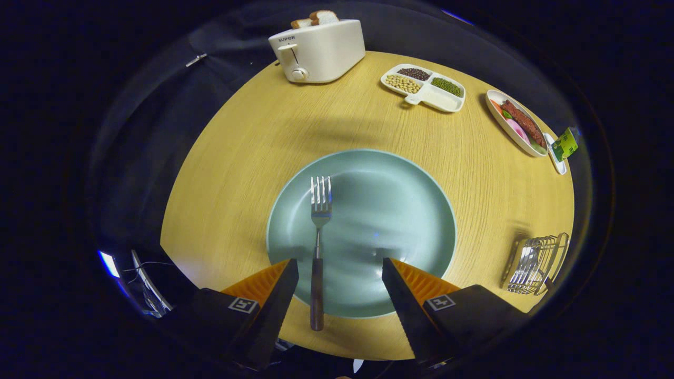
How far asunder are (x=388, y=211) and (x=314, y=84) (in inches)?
12.65

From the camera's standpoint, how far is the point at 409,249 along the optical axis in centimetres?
16.7

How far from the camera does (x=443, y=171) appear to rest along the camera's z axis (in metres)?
0.195

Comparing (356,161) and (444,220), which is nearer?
(444,220)

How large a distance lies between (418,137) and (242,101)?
393 millimetres

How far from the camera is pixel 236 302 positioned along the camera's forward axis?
6.1 cm

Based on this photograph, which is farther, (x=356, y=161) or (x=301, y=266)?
(x=356, y=161)

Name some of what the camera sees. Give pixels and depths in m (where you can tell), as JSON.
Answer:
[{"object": "wire cutlery holder", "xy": [537, 263]}, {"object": "pale green plate", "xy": [390, 210], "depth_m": 0.182}, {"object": "fork", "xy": [317, 247], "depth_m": 0.177}, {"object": "toaster", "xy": [317, 50]}, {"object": "round wooden table", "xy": [253, 157], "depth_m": 0.235}]

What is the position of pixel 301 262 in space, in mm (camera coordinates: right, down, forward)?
(-44, 84, 173)

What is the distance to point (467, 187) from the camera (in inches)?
7.24

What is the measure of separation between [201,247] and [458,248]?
1.221 feet

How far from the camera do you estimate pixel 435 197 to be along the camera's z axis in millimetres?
168

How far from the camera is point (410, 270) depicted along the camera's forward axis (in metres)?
0.114

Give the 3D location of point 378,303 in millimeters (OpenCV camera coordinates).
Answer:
(40, 131, 146)

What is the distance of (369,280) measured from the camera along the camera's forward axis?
0.529 feet

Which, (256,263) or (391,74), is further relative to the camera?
(391,74)

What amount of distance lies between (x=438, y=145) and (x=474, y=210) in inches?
4.49

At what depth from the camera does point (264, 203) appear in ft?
0.686
